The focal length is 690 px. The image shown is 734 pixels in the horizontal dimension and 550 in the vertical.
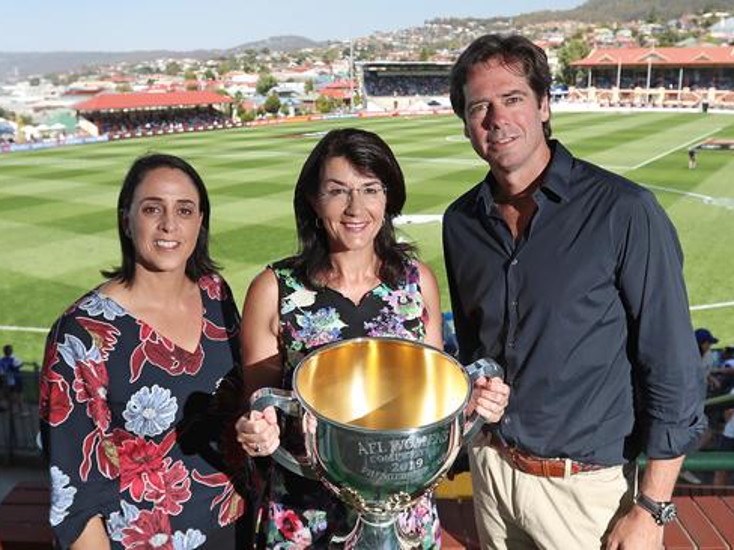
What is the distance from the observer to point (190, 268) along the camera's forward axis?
2.24m

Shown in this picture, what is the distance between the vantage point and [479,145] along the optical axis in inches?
80.3

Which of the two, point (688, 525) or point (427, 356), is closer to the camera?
point (427, 356)

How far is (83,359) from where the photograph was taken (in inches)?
72.3

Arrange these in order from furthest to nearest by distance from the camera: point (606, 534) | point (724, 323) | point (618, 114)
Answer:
point (618, 114), point (724, 323), point (606, 534)

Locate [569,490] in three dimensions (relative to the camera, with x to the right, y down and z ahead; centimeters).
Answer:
(60, 64, 206)

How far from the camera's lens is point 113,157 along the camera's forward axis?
34953mm

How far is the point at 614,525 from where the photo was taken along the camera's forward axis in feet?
6.70

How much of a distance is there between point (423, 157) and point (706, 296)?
731 inches

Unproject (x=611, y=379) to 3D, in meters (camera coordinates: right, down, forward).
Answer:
(0.70, 0.30, 2.00)

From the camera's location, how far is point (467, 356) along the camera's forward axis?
7.59 feet

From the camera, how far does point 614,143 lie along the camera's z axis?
104 ft

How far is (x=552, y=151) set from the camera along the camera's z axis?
2.12 metres

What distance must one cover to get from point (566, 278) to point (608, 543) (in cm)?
78

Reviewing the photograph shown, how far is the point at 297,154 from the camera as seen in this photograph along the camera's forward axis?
3234cm

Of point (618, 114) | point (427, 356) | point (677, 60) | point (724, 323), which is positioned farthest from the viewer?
point (677, 60)

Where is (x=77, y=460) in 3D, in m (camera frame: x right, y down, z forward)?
(-0.77, 0.50, 1.84)

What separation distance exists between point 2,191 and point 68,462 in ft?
88.7

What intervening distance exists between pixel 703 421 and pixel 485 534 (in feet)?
2.57

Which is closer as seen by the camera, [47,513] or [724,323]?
[47,513]

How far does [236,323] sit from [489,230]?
2.81 feet

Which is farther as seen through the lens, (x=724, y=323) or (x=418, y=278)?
(x=724, y=323)

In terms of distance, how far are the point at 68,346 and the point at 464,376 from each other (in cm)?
105
